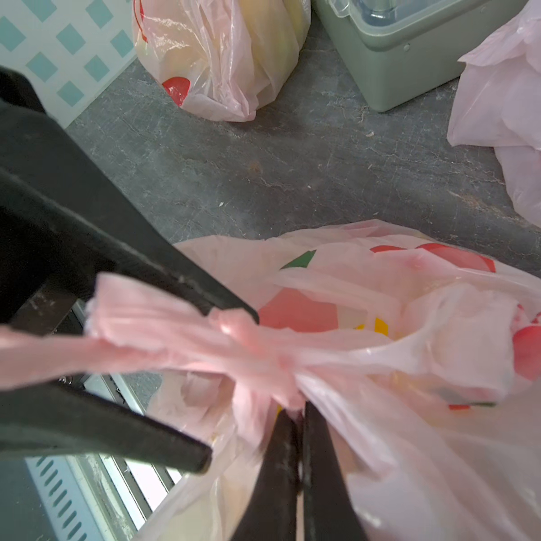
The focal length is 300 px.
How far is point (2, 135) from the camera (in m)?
0.072
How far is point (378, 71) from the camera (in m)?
0.296
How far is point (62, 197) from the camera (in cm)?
7.4
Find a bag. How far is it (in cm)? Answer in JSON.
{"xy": [219, 51], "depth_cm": 29.4}
